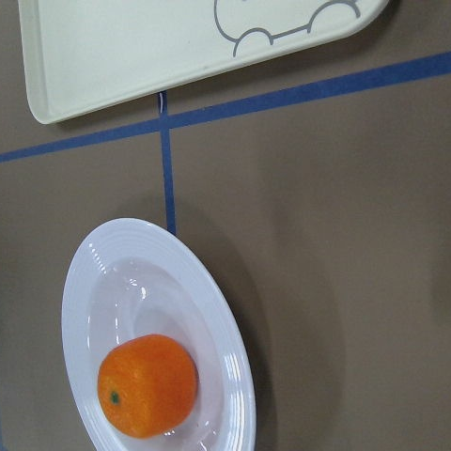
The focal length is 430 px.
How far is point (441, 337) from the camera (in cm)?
21.8
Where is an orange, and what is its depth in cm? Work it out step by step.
Pixel: (147, 375)
Edge pixels: (99, 402), (196, 370)
Size in the image = sqrt((196 - 99)**2 + (402 - 370)**2) = 102 px
Physical size ~ 6.9 cm
Depth = focal length * physical size / size in the image = 430 * 6.9 / 102 = 29.1 cm
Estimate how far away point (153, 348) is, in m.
0.31
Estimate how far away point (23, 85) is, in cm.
46.7
